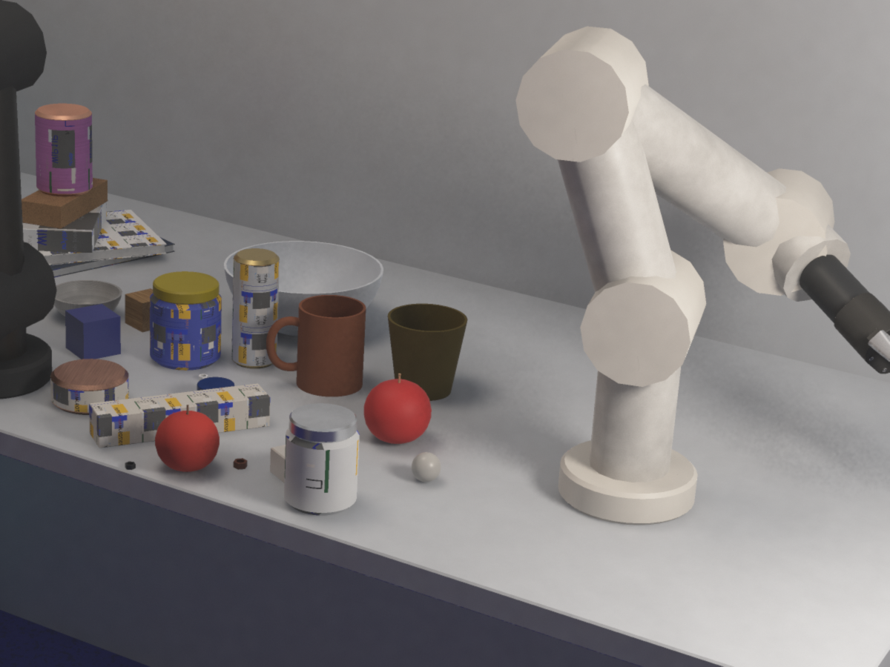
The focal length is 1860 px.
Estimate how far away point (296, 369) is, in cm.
213.0
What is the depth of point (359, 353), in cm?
211.7
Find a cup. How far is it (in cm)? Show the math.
Pixel: (426, 345)
Endpoints: (391, 342), (458, 358)
Apparent size = sqrt((458 - 391)^2 + (358 - 342)^2) = 69 px
Actual size ≈ 7.8 cm
Depth = focal length * actual size / apparent size = 1860 * 7.8 / 69 = 210.3 cm
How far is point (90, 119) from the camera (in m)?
2.46
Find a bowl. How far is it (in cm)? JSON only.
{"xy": [86, 295], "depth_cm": 232.9}
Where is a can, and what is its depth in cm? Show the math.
Pixel: (87, 384)
Endpoints: (50, 386), (128, 386)
Apparent size = 128 - 50 = 78 px
Actual size ≈ 8.4 cm
Depth = focal length * actual size / apparent size = 1860 * 8.4 / 78 = 200.3 cm
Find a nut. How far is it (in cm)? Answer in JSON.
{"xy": [240, 463], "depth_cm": 192.2}
